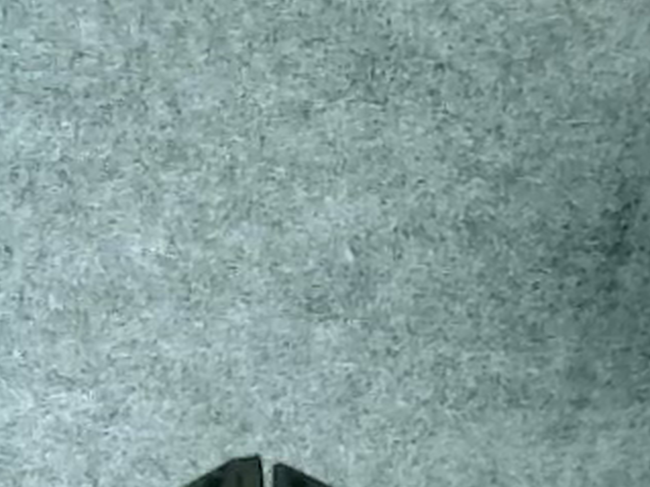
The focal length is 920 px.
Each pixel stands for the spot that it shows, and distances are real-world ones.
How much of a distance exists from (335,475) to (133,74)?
4.34 inches

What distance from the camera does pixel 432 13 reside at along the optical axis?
0.22 meters

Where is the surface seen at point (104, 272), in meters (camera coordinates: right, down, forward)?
(-0.055, 0.007, 0.231)

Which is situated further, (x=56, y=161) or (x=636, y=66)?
(x=56, y=161)

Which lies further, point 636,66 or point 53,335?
point 53,335

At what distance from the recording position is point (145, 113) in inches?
9.08

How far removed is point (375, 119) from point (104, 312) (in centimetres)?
8.3

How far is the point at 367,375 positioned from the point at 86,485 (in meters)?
0.08

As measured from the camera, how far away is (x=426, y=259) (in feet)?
0.71

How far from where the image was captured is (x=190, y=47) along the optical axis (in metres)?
0.23

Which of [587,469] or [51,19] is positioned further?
[51,19]

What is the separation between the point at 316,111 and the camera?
223mm

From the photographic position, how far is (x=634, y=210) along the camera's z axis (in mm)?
209

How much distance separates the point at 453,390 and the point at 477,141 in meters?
0.06

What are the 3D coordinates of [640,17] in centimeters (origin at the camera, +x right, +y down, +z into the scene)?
(7.0, -4.9, 21.0)

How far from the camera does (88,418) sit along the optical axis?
0.758 feet

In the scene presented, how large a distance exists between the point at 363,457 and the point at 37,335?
3.51 inches

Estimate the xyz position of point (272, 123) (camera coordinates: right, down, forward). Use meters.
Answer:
(-0.013, -0.029, 0.225)

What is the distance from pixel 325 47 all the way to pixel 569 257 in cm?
7.5

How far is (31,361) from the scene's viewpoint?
0.23 metres

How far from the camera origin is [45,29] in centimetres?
23.6
